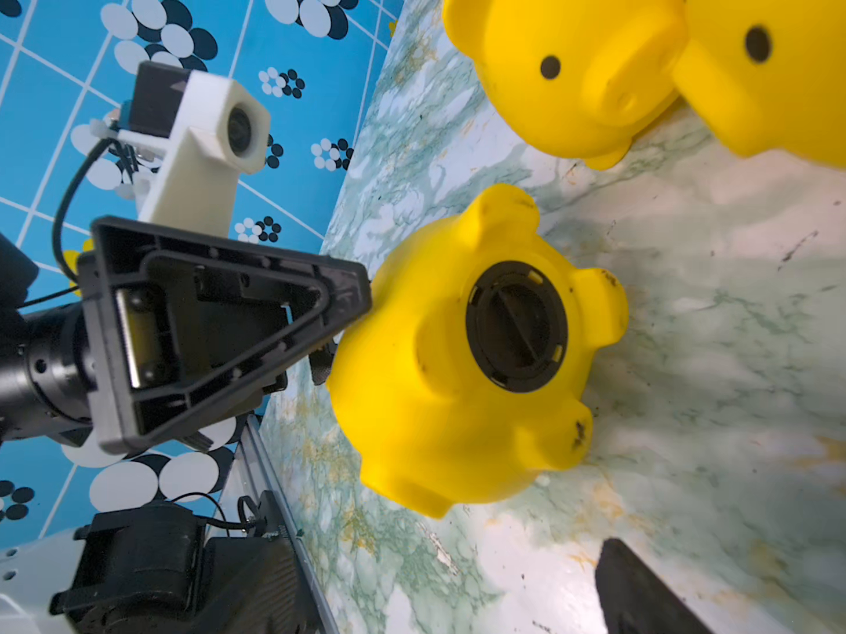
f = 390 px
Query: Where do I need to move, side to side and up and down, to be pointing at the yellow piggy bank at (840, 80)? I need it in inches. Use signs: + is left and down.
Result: (-3.5, -3.8)
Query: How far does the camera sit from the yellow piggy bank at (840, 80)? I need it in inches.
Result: 3.4
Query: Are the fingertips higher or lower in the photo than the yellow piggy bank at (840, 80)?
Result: lower
